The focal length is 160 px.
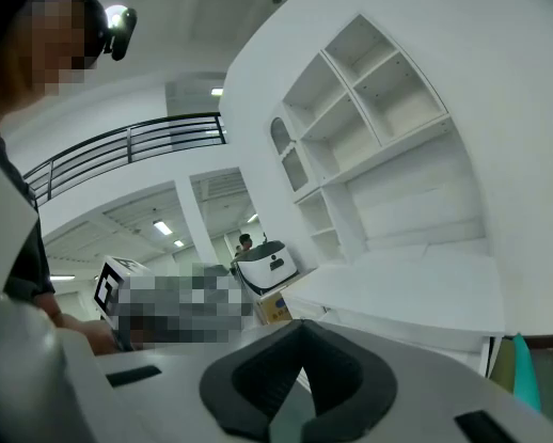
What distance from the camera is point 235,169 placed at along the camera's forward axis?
264.3 cm

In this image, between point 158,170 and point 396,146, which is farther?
point 158,170

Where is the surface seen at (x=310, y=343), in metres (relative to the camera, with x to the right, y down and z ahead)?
(0.019, 0.078, 0.085)

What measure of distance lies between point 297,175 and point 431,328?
104.4 centimetres

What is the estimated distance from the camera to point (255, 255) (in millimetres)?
1593

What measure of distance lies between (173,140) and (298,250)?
9.047 feet

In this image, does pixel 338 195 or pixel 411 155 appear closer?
pixel 411 155

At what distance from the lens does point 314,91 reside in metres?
0.91

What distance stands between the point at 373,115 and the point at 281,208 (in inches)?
54.74

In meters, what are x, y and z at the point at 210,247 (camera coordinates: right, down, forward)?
(-0.906, 0.338, 2.158)

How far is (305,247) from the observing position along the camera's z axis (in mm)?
1657

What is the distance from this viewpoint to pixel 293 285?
38.39 inches

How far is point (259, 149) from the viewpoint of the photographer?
191.5 centimetres

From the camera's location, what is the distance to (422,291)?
14.11 inches

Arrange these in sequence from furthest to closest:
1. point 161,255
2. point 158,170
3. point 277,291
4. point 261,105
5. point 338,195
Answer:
point 161,255 > point 158,170 > point 261,105 > point 277,291 > point 338,195

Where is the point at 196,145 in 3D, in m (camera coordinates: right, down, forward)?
(-1.403, -1.326, 2.642)

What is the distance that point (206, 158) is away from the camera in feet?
7.93

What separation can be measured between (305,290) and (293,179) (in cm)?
73.6

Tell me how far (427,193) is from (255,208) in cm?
225.1

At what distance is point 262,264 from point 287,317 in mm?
564

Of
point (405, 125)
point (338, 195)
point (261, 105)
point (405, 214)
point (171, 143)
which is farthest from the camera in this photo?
point (171, 143)

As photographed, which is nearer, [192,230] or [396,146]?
[396,146]

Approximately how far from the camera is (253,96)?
1683mm
